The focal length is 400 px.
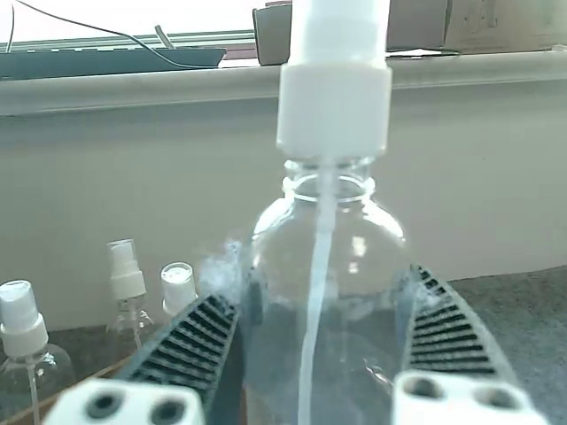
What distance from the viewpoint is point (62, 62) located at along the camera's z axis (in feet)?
1.186

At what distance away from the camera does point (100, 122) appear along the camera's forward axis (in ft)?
1.330

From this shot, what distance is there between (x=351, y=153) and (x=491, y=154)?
0.433 metres

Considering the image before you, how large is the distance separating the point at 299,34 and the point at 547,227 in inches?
20.27

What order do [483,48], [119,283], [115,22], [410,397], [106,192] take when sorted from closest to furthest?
[410,397]
[119,283]
[106,192]
[483,48]
[115,22]

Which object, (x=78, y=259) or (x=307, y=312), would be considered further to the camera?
(x=78, y=259)

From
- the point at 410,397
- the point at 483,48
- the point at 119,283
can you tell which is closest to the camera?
the point at 410,397

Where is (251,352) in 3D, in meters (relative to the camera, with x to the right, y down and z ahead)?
(-0.009, 0.039, 0.110)

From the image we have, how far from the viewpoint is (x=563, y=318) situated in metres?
0.416

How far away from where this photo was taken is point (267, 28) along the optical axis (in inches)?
15.26

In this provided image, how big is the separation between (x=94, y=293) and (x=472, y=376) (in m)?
0.448

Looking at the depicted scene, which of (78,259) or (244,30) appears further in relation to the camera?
(244,30)

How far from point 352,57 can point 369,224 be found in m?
0.040

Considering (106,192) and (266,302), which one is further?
(106,192)

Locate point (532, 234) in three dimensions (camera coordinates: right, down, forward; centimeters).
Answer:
(30.8, 2.8, 49.4)

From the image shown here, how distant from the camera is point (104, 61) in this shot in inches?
14.45

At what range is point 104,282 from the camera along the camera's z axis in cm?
44.8

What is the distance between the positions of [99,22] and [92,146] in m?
0.394

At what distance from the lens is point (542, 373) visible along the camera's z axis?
341mm

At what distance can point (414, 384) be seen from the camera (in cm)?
7.7

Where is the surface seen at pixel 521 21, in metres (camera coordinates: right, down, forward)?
(0.276, -0.219, 0.461)

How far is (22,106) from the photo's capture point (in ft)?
1.179

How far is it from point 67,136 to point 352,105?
39.3 centimetres
